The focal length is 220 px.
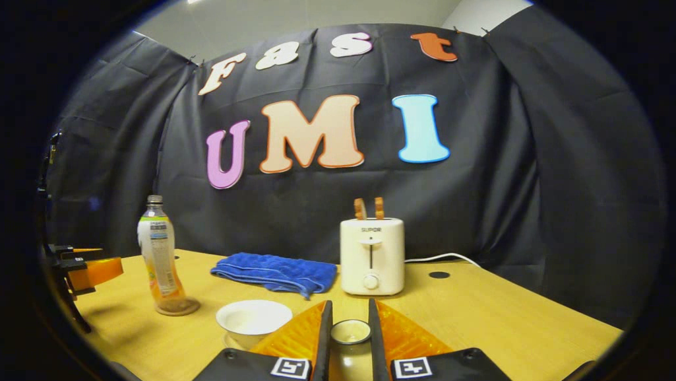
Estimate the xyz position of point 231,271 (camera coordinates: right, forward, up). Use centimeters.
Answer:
(-29.5, 48.7, -23.9)

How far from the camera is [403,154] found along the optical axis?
718 millimetres

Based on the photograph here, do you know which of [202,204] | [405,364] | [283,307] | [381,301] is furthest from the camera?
[202,204]

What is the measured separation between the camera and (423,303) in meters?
0.329

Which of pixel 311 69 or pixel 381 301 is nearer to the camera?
pixel 381 301

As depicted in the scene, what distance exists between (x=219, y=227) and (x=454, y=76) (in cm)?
129.7

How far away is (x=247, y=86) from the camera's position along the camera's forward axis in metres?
0.900

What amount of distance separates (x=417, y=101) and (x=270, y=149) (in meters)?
0.619

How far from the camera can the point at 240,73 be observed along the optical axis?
3.094 ft

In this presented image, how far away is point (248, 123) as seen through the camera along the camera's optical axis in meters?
0.853

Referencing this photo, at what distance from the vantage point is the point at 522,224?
52.0 centimetres

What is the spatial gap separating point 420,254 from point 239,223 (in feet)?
2.440

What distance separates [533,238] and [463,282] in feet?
1.234

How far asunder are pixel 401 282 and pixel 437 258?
13.15 inches

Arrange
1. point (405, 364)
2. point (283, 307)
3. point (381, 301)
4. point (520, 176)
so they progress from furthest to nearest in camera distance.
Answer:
point (520, 176) → point (381, 301) → point (283, 307) → point (405, 364)

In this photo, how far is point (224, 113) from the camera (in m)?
0.911

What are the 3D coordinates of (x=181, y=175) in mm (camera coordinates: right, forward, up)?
(-836, 901, 116)

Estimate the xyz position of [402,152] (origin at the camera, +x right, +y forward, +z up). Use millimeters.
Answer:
(227, 718, 155)

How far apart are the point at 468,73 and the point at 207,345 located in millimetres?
1228

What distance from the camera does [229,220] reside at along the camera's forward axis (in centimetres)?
85.6

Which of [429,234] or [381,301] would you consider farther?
[429,234]

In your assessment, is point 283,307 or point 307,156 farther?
point 307,156

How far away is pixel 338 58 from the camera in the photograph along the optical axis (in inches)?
32.42
